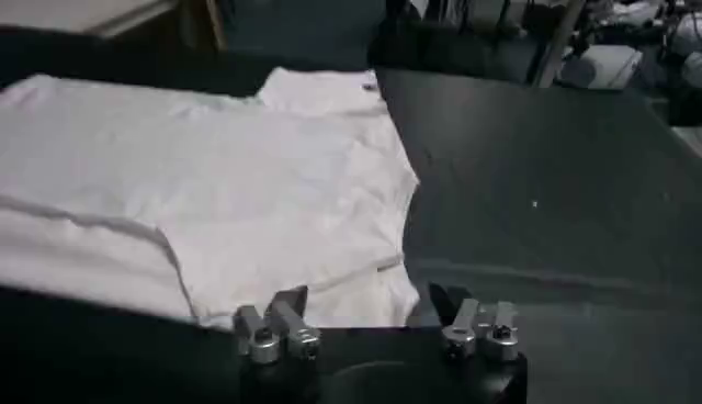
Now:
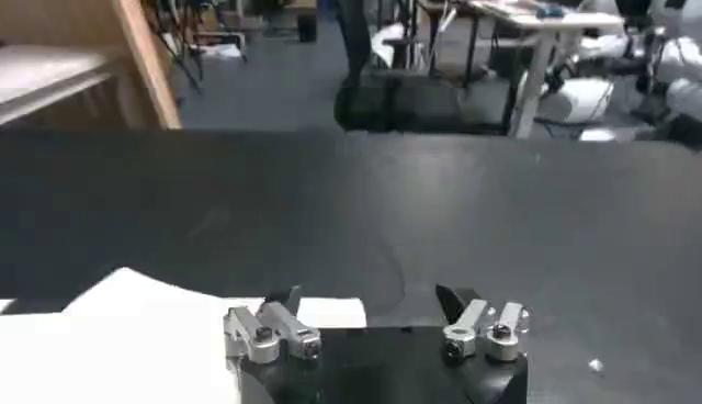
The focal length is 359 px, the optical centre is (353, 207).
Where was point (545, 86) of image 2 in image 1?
[569, 49]
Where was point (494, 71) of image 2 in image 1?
[525, 30]
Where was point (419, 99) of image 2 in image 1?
[448, 52]
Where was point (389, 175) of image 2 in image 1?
[424, 102]
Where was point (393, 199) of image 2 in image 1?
[426, 117]
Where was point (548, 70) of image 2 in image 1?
[576, 34]
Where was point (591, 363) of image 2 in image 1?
[533, 206]
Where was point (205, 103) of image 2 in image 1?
[237, 39]
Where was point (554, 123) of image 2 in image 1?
[576, 89]
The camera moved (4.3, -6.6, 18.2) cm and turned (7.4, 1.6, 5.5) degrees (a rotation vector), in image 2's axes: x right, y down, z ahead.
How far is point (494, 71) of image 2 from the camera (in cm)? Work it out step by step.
Match in image 1: (525, 30)
Lens distortion: small
Corrected for the turn = (525, 30) rotated by (-7.4, -1.6, -5.5) degrees = (490, 72)
Shift in x = 490 - 494 = -4 px, too small to triangulate
Depth ≈ 360.6 cm
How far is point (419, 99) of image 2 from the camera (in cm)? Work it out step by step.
Match in image 1: (448, 52)
Lens distortion: small
Corrected for the turn = (448, 52) rotated by (-7.4, -1.6, -5.5) degrees = (421, 98)
Shift in x = 421 - 419 = 2 px, too small to triangulate
Depth ≈ 151.3 cm
